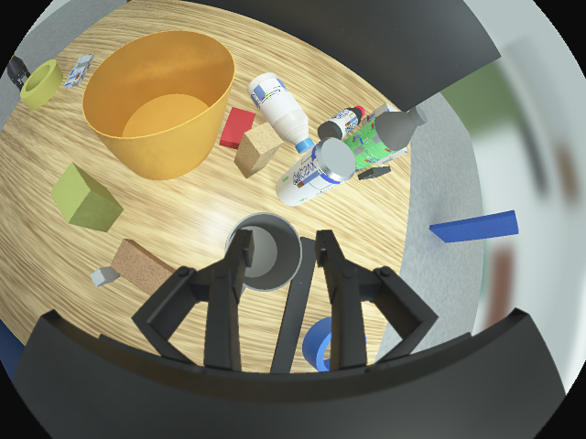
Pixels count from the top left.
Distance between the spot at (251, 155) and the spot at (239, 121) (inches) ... 3.7in
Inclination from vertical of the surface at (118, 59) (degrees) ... 0 deg
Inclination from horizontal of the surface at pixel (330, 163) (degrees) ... 1 deg
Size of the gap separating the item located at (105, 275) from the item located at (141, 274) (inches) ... 0.3in
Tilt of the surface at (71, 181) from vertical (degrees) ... 90 deg
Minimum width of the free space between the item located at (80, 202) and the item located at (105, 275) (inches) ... 1.9in
